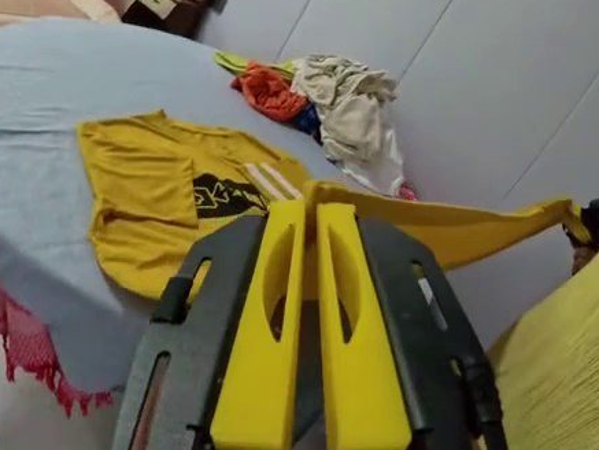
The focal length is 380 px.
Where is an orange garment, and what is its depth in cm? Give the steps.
Pixel: (263, 88)
Opposite edges: (245, 69), (295, 116)
Apparent size = sqrt((295 - 245)^2 + (116 - 69)^2) = 69 px
Actual size ≈ 25.3 cm
Distance = focal length * actual size / apparent size = 380 * 25.3 / 69 = 139.3 cm
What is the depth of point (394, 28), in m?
1.592
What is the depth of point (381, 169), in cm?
131.7
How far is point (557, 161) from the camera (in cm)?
135.3
